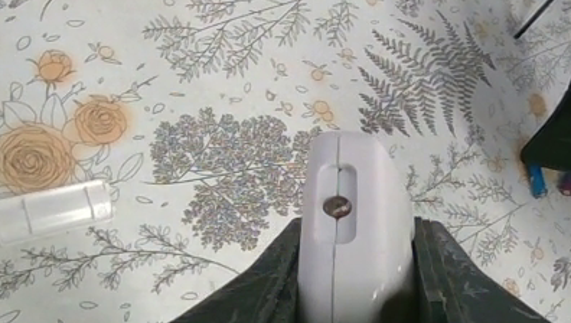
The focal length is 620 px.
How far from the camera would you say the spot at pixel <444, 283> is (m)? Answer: ~0.099 m.
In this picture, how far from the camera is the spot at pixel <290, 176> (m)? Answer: ~0.401 m.
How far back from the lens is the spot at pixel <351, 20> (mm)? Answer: ~460 mm.
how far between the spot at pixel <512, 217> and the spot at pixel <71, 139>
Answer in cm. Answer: ~31.4 cm.
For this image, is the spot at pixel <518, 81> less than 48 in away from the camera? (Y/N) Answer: Y.
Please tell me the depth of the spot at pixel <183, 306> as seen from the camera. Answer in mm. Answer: ~352 mm.
